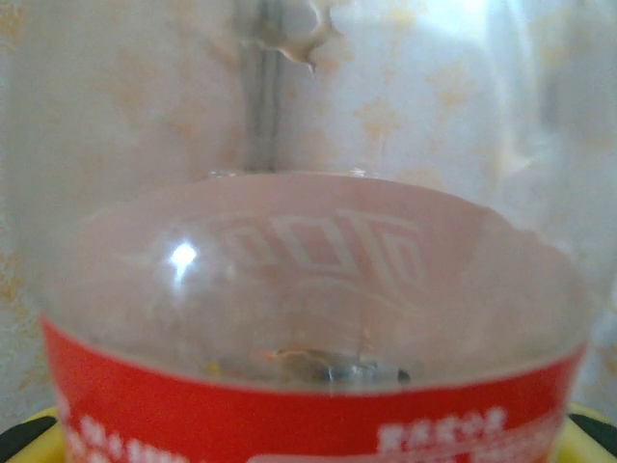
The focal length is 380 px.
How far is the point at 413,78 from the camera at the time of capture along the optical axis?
1.298 ft

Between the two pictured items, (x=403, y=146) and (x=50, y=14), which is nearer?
(x=50, y=14)

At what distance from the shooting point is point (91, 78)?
11.49 inches

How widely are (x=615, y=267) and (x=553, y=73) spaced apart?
21.4 centimetres

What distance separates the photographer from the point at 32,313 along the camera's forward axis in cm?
32.8

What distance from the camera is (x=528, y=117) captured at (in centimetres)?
36.0

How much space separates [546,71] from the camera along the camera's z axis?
0.335 meters

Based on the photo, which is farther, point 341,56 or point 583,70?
point 341,56

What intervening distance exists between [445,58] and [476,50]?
0.093 feet

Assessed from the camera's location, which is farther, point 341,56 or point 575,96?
point 341,56

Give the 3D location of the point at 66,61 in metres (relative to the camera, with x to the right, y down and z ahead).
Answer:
(-0.172, -0.124, 0.271)

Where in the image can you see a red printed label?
[308,424]

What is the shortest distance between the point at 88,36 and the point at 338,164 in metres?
0.306

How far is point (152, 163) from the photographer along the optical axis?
38.0 cm

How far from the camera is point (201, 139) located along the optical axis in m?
0.431

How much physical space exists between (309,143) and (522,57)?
254mm

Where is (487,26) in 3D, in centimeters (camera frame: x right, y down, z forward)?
(16.6, -18.6, 34.0)

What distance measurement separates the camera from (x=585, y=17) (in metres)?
0.305
